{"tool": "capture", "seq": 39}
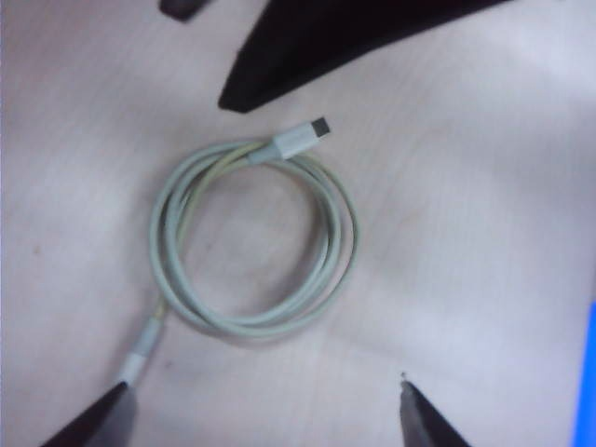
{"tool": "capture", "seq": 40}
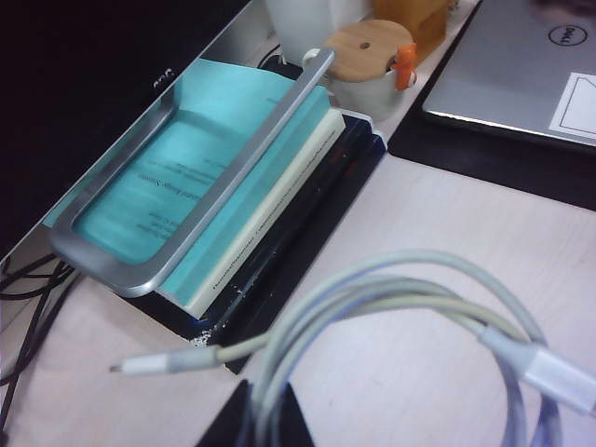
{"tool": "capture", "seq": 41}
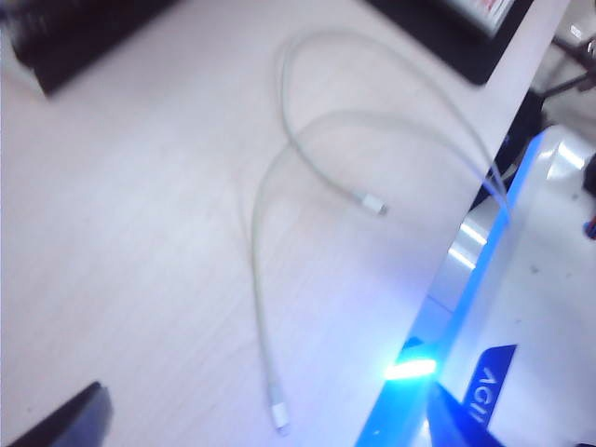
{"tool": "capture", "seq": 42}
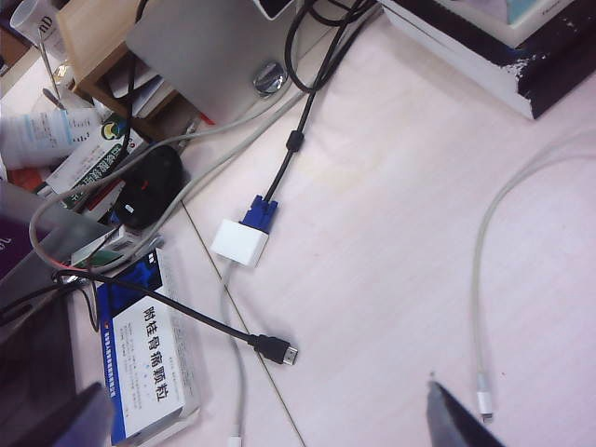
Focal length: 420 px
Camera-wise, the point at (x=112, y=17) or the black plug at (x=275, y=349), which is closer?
Going with the black plug at (x=275, y=349).
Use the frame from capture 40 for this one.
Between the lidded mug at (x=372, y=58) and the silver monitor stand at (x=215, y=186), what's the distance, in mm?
~230 mm
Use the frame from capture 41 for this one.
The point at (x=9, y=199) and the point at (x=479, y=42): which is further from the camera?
Farther: the point at (x=479, y=42)
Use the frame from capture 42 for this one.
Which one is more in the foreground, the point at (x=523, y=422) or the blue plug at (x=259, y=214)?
The point at (x=523, y=422) is closest.
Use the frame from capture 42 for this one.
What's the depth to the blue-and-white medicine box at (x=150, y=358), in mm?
Maybe 437 mm.
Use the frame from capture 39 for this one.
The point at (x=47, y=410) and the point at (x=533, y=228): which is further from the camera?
My answer is the point at (x=533, y=228).
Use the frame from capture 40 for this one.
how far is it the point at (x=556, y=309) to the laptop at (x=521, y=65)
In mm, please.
Estimated: 291 mm.
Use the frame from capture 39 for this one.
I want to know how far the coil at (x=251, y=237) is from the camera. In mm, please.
Roughly 171 mm from the viewpoint.
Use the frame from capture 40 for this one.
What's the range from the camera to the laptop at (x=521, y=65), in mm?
I'd say 488 mm.
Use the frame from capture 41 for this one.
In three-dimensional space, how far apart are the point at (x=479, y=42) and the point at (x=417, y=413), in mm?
About 386 mm.
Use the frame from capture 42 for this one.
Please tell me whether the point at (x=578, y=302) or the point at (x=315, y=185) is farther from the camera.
The point at (x=315, y=185), by depth.
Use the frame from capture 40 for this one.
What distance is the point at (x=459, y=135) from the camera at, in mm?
Somewhere near 475 mm.
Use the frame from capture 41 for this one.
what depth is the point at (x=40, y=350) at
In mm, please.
It's about 258 mm away.
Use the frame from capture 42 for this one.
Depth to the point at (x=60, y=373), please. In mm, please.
I'd estimate 511 mm.
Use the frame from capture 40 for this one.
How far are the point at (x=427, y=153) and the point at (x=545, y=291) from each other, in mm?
About 189 mm, straight-line.
